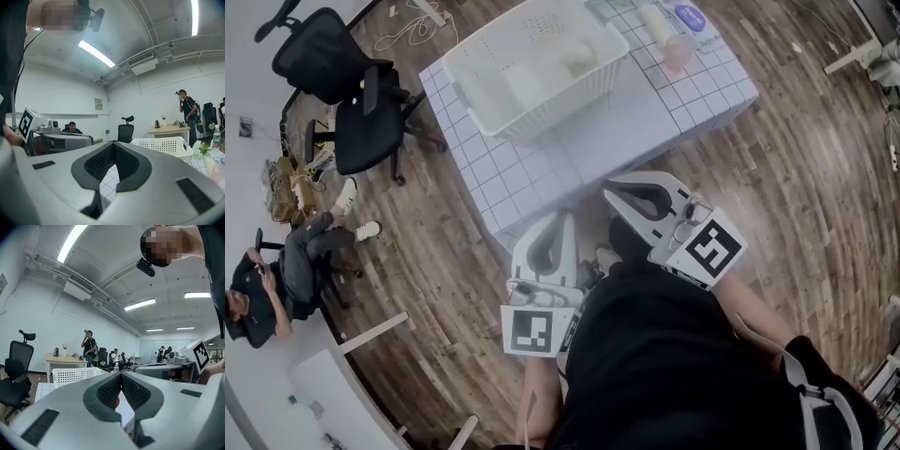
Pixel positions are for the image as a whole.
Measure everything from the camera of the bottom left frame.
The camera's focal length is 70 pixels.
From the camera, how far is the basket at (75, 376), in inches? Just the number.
17.6
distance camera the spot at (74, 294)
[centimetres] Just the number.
211.1
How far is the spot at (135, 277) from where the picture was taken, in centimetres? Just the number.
186.7
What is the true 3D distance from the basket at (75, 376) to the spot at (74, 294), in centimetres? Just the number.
276.8
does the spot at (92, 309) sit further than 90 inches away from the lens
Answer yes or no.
yes
